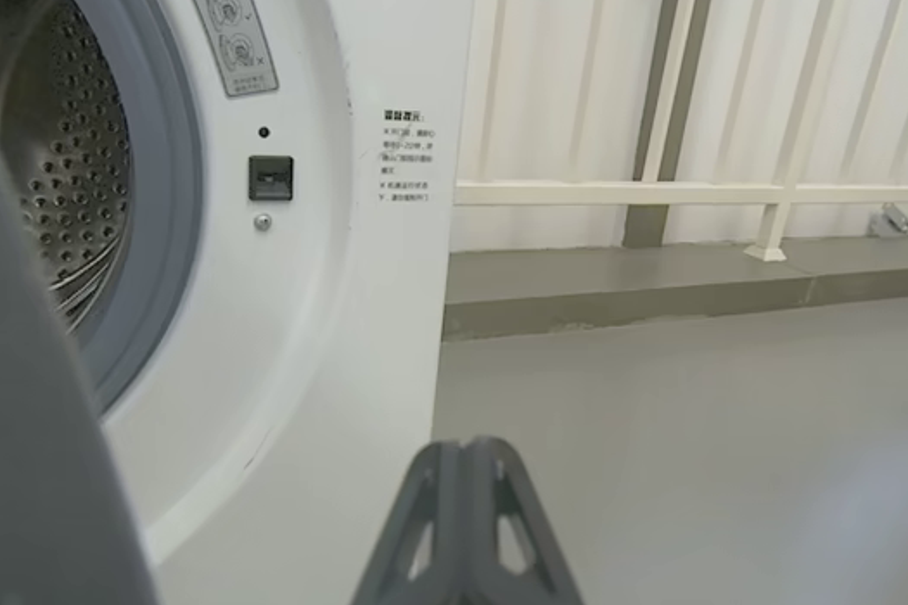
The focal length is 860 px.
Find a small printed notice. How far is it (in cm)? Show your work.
Location: (410, 137)
Edges: (403, 202), (408, 111)
Size in the image = sqrt((408 - 403)^2 + (202 - 111)^2) = 91 px
Actual size: about 4.4 cm
Depth = focal length * actual size / size in the image = 860 * 4.4 / 91 = 41.6 cm
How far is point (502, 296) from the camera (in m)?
1.457
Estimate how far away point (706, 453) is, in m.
1.149
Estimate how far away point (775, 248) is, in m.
1.795
